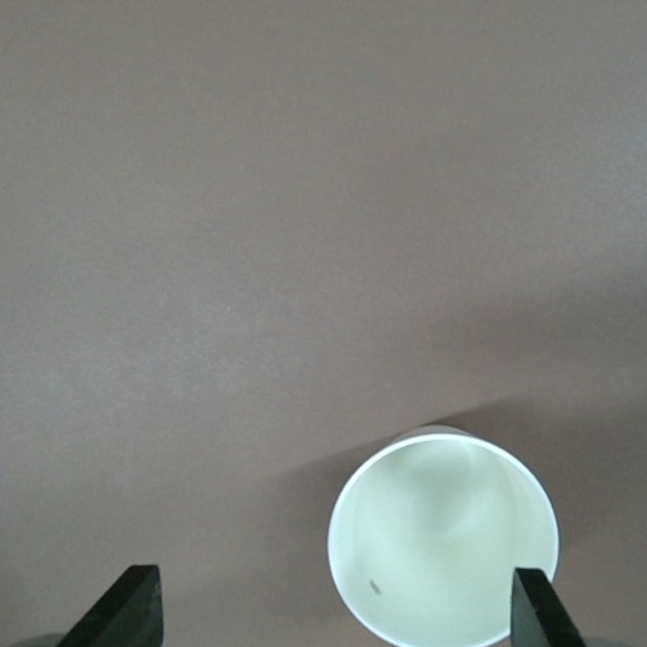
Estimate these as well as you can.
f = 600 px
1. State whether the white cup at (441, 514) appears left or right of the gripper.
That's right.
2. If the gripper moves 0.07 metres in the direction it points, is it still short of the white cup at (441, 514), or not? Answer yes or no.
yes
